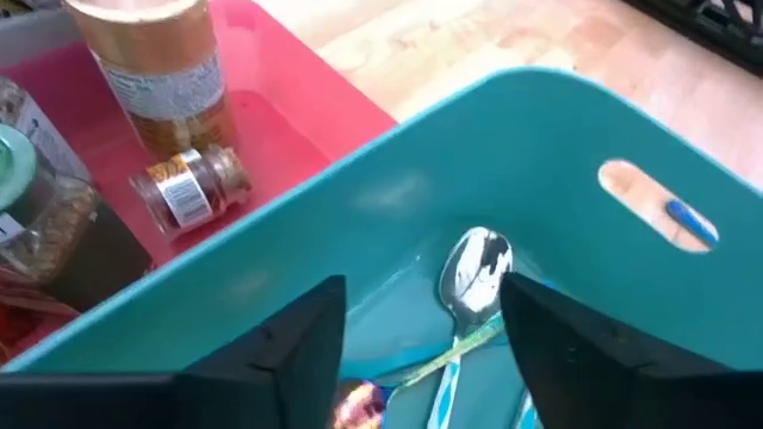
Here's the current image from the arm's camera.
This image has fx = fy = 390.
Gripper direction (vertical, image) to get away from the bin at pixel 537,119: down.
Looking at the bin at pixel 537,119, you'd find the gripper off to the left in this shot.
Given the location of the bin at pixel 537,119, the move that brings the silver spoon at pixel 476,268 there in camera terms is 24 millimeters to the right, 79 millimeters up and 31 millimeters back.
